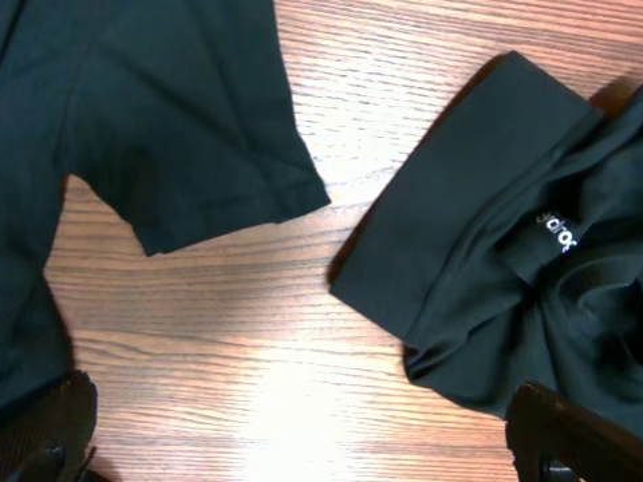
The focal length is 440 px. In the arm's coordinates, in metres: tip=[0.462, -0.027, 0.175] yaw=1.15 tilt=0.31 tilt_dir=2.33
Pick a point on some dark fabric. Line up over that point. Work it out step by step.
Dark fabric: pixel (536, 263)
Spot straight below the gripper: (268, 245)
Gap right in the image: about 0.155 m
Gap up in the image: about -0.004 m
Image right, in the arm's axes = (cos(yaw), sin(yaw)) = (cos(1.15), sin(1.15)) = (0.408, 0.913)
Image up, in the arm's axes = (-sin(yaw), cos(yaw)) = (-0.913, 0.408)
Move = gap right * image right + gap up * image up = 0.155 * (0.408, 0.913) + (-0.004) * (-0.913, 0.408) = (0.067, 0.140) m
New position = tip + move = (0.462, -0.027) + (0.067, 0.140) = (0.529, 0.113) m
Length of the move = sqrt(0.067^2 + 0.140^2) = 0.155 m
Lined up before moving (within 0.02 m)? 0.155 >= 0.02, so no
